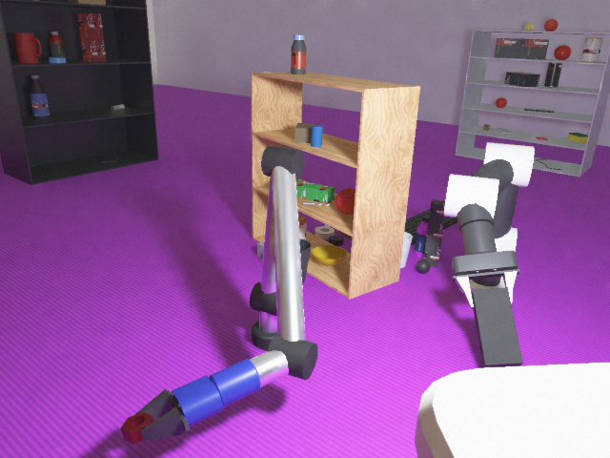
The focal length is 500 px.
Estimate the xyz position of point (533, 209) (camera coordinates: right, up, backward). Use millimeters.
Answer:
(907, 78, -1968)

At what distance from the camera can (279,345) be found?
802mm

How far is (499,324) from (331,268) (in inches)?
21.23

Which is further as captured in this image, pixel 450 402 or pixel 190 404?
pixel 190 404

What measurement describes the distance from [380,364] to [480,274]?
0.279 metres

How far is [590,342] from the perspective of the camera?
1109 mm

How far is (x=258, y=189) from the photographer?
151.4 cm

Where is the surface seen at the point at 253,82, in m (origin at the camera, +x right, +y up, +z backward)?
(-0.149, 0.420, -1.421)

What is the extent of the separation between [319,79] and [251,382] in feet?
2.637

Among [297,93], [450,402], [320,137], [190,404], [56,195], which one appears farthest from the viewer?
[56,195]

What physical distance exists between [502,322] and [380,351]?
0.831ft

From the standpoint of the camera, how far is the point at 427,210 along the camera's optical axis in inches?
73.84

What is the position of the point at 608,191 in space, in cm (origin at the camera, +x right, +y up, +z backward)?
(137.3, 17.0, -224.0)

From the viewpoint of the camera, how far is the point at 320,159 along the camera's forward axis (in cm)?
263.5

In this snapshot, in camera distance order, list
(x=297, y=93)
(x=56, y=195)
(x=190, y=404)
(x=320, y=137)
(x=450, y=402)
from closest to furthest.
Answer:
1. (x=450, y=402)
2. (x=190, y=404)
3. (x=320, y=137)
4. (x=297, y=93)
5. (x=56, y=195)

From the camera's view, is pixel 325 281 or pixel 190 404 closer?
pixel 190 404

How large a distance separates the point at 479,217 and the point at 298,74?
0.654 metres

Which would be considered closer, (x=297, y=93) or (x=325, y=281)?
(x=325, y=281)

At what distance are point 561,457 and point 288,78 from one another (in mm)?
1182

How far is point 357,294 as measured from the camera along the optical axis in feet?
4.165

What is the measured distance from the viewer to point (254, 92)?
1432 millimetres

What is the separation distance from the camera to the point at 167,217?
5.793 ft

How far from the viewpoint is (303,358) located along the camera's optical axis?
0.781m
